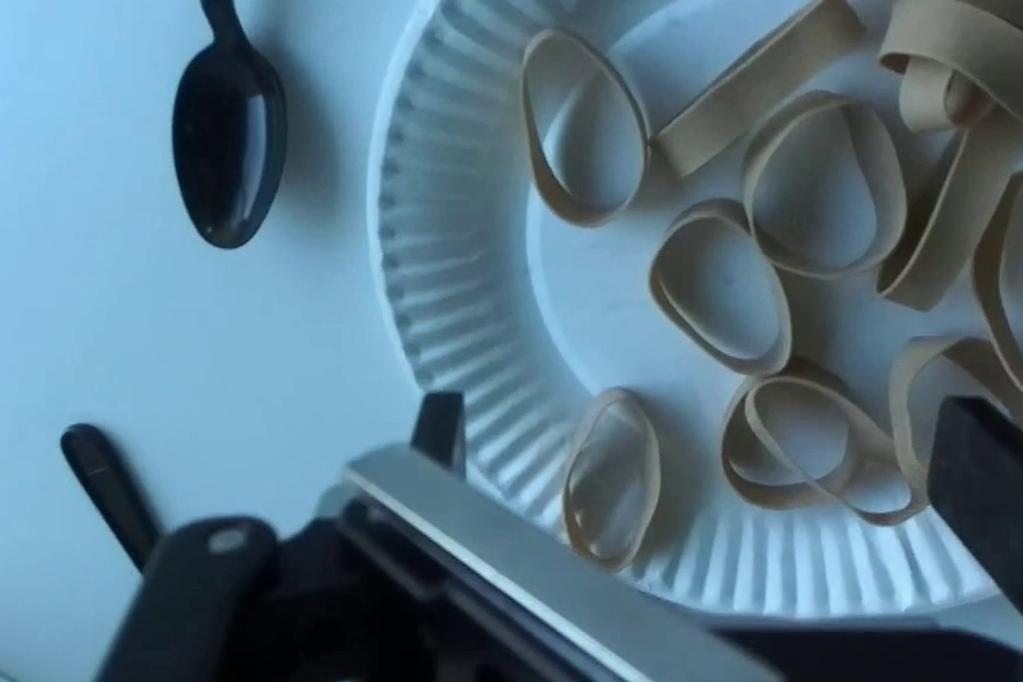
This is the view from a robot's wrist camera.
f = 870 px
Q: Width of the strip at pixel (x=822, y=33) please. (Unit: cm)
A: 1.5 centimetres
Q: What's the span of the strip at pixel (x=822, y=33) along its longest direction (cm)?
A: 5.5 centimetres
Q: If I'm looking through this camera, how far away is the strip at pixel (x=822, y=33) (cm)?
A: 20.4 centimetres
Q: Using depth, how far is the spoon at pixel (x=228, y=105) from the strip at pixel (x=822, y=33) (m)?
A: 0.158 metres
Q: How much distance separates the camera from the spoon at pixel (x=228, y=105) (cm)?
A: 24.4 centimetres
